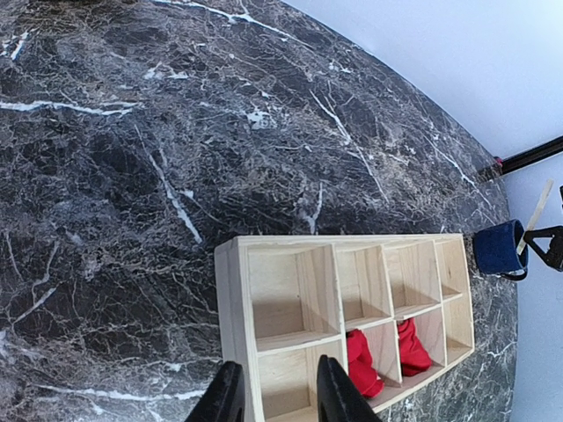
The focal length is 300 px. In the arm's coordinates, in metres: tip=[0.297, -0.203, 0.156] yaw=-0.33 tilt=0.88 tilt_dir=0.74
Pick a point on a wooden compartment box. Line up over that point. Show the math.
Wooden compartment box: at (292, 292)
Where the gripper would land: (184, 335)
Error right in the picture ≈ 0.095 m
Error up in the picture ≈ 0.037 m
Picture right, in the arm's axes = (cos(yaw), sin(yaw)) = (cos(-0.33), sin(-0.33)) = (0.946, -0.324)
Picture up, in the arm's axes = (-sin(yaw), cos(yaw)) = (0.324, 0.946)
Move = error right · picture right + error up · picture up = 0.095 · (0.946, -0.324) + 0.037 · (0.324, 0.946) = (0.102, 0.004) m
Goal = tip + move = (0.297, -0.203) + (0.102, 0.004) = (0.399, -0.199) m
Length of the move = √(0.102² + 0.004²) = 0.102 m
Lined up to begin with (within 0.02 m)? 0.102 ≥ 0.02, so no
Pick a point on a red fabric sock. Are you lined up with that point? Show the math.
Red fabric sock: at (364, 377)
Where the gripper would land: (184, 335)
Error right in the picture ≈ 0.142 m
Error up in the picture ≈ -0.044 m
Picture right, in the arm's axes = (cos(yaw), sin(yaw)) = (cos(-0.33), sin(-0.33)) = (0.946, -0.324)
Picture up, in the arm's axes = (-sin(yaw), cos(yaw)) = (0.324, 0.946)
Move = error right · picture right + error up · picture up = 0.142 · (0.946, -0.324) + (-0.044) · (0.324, 0.946) = (0.120, -0.088) m
Goal = tip + move = (0.297, -0.203) + (0.120, -0.088) = (0.417, -0.291) m
Length of the move = √(0.120² + (-0.088)²) = 0.149 m
Lined up (within 0.02 m)? 0.149 ≥ 0.02, so no
